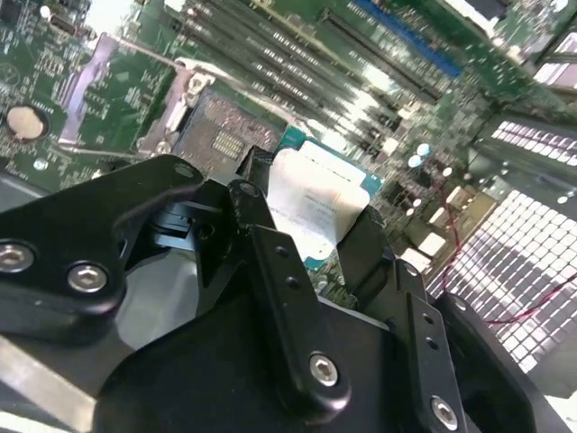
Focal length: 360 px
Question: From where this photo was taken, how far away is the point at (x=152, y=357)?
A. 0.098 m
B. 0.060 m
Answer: B.

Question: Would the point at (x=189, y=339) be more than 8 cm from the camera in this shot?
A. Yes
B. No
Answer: B.

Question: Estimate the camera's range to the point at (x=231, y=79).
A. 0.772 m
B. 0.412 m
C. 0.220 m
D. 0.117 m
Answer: C.

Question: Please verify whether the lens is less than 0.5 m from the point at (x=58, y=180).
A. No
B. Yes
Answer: B.

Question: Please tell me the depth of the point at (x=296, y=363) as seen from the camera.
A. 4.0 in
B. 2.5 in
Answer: B.

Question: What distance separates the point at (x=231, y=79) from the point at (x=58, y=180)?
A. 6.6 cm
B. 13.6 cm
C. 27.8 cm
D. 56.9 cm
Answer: B.

